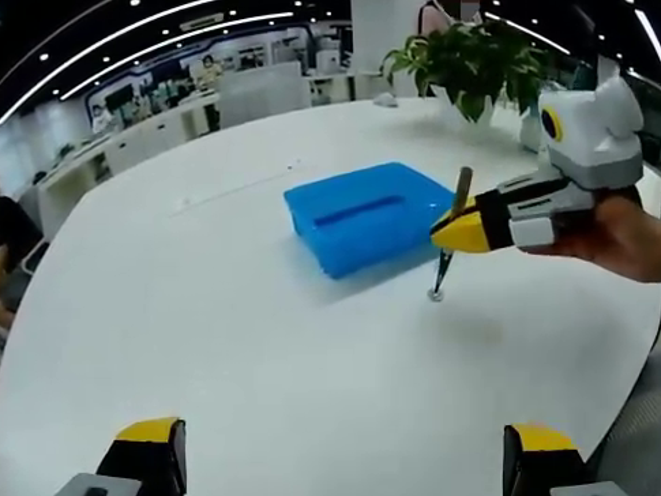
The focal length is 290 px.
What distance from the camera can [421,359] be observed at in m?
0.214

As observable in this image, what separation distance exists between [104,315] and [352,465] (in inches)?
13.71

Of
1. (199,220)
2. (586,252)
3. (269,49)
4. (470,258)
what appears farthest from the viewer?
(269,49)

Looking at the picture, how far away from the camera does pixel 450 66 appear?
48.7cm

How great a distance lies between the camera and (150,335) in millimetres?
257

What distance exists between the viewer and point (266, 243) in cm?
35.4

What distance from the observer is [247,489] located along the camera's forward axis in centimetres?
14.2

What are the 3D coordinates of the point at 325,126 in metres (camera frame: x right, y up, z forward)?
(-0.018, 0.339, 0.749)

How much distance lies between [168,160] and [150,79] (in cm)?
370.9

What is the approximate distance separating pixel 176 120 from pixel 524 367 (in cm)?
240.6

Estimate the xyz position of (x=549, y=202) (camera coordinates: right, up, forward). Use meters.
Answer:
(0.151, 0.037, 0.158)

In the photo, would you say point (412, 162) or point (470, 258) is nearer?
point (470, 258)

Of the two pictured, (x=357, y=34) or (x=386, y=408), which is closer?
(x=386, y=408)

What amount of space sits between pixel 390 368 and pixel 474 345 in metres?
0.079

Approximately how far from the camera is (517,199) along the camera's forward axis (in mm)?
192

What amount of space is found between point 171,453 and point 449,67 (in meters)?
0.693

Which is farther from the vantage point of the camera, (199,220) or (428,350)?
(199,220)

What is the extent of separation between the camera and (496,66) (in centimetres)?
43.2

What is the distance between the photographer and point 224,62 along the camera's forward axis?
335.1 centimetres

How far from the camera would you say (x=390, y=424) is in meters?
0.175

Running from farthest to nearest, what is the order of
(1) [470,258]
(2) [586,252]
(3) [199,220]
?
1. (3) [199,220]
2. (1) [470,258]
3. (2) [586,252]

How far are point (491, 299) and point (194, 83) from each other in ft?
14.456

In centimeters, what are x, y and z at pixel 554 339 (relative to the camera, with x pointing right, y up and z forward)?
(21.3, -8.2, 20.4)
